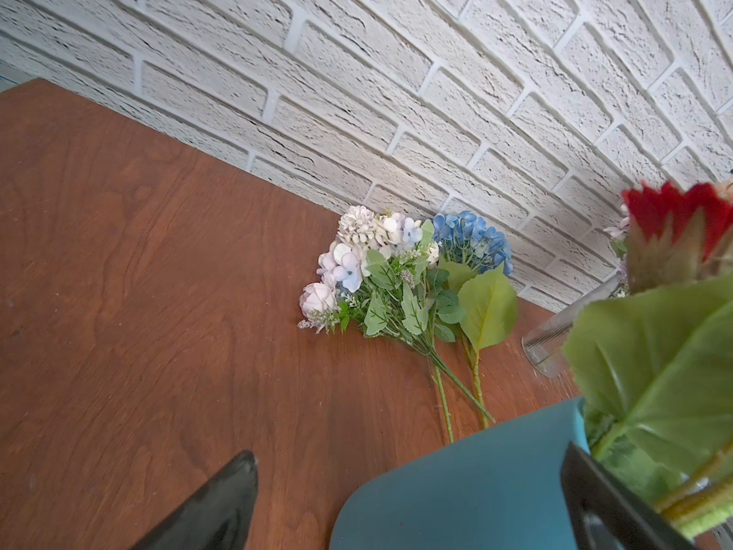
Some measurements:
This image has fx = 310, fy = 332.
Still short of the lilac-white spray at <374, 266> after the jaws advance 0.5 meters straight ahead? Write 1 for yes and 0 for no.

0

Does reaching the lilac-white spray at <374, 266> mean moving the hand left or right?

Left, as far as I can tell.

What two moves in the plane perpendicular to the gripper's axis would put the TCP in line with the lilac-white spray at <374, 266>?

Move 0.044 meters to the left and 0.056 meters down.

